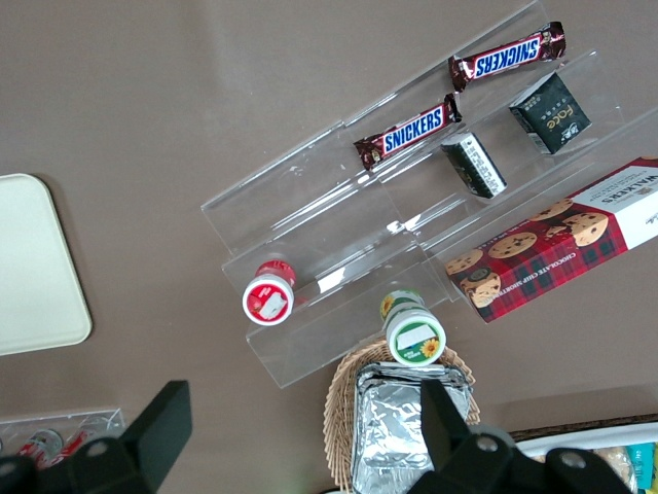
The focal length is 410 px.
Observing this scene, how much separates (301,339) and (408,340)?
7.64 inches

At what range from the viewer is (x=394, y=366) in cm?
56.5

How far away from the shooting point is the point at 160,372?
2.091 feet

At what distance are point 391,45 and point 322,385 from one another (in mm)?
503

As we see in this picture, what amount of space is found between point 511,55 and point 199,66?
0.388 metres

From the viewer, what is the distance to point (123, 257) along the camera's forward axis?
0.589m

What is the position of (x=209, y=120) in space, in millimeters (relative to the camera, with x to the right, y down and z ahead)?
(-168, -164, 546)

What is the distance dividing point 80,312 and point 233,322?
22.1 centimetres

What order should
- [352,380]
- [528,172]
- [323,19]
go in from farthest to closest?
[352,380] → [528,172] → [323,19]

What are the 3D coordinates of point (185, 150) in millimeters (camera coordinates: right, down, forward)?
(-203, -126, 553)

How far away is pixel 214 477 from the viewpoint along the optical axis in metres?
0.684

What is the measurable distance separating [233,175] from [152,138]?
0.379ft

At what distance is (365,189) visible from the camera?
0.566 meters

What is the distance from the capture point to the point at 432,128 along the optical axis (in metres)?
0.484

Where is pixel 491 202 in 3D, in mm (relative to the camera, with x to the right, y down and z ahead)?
(214, -57, 559)

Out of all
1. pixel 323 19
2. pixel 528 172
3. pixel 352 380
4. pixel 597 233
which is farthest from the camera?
pixel 352 380

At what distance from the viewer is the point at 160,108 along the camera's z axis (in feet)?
1.776

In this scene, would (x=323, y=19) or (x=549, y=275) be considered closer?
(x=549, y=275)

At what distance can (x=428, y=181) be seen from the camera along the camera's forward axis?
0.573 m

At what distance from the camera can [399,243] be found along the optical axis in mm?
577

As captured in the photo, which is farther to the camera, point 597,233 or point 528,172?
point 528,172

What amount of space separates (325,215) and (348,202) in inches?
1.44

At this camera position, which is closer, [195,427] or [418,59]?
[418,59]
